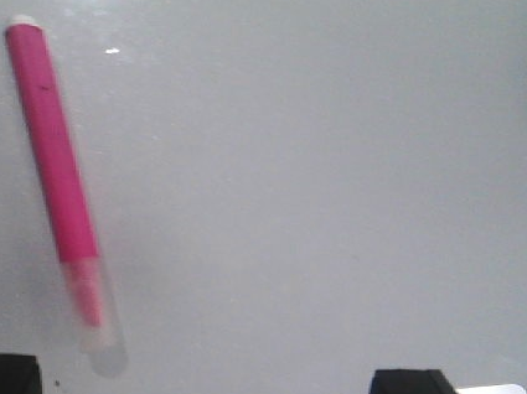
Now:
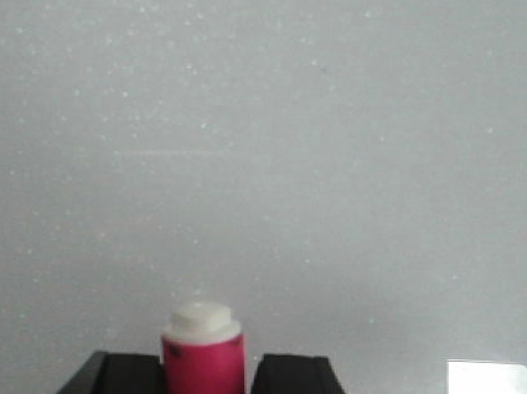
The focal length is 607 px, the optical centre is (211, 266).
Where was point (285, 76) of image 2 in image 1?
out of view
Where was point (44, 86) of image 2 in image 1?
out of view
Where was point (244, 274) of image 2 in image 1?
[52, 21]
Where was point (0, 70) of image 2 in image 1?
out of view
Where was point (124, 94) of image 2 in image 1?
out of view
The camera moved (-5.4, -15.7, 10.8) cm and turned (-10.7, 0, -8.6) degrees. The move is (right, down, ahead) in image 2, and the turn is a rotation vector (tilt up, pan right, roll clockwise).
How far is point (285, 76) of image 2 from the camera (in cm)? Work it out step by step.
Same point in image 1: out of view, so can't triangulate
Depth ≈ 11.8 cm
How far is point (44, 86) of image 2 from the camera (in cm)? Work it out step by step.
Same point in image 1: out of view, so can't triangulate
Depth ≈ 11.7 cm
